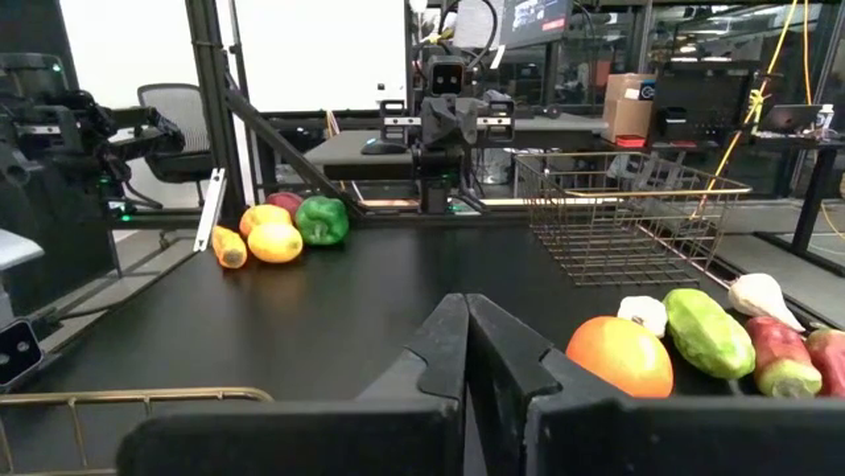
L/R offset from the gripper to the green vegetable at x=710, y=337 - Right 22.1 cm
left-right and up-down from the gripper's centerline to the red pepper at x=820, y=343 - Right 31.1 cm; down 14.8 cm
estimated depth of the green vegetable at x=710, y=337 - 35.1 cm
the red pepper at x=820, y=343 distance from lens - 35.0 cm
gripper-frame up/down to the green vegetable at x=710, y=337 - Down 14.4 cm
